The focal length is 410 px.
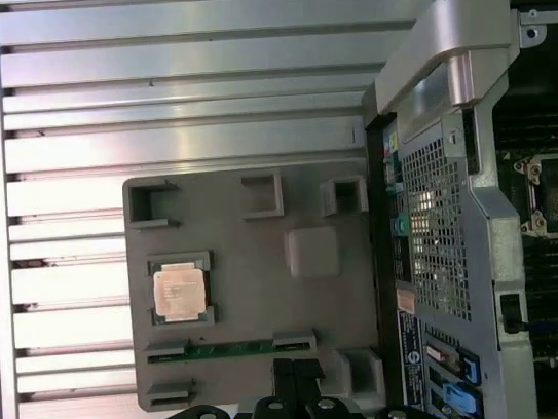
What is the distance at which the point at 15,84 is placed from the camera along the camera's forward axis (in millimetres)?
370

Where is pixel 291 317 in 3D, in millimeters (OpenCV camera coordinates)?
(11, 97, 362)

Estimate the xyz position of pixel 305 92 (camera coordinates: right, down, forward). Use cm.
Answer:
(2.5, -10.8, 38.3)

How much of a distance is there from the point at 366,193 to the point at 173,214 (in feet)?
0.555

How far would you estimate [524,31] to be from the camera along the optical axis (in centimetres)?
22.0

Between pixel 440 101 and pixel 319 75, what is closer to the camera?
pixel 440 101

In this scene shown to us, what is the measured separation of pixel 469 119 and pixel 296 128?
0.178m

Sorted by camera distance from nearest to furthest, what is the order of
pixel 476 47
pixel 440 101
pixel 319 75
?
pixel 476 47 < pixel 440 101 < pixel 319 75

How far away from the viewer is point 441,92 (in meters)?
0.243

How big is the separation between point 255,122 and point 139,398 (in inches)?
10.60

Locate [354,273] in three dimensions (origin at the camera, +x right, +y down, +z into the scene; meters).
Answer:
(0.067, 0.058, 0.368)

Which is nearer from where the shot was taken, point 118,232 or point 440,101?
point 440,101

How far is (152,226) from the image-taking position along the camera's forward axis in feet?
1.083

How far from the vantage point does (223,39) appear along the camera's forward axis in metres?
0.383

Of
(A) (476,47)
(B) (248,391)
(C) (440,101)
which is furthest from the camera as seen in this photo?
(B) (248,391)

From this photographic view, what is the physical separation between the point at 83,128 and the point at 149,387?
24.2cm

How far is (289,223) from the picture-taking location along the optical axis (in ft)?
1.204

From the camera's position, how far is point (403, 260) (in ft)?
1.097

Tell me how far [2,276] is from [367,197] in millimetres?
330

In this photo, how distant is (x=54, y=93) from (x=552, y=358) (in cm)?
46.9

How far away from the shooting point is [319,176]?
371 millimetres

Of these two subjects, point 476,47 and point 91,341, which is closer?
point 476,47

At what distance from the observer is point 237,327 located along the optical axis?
359mm
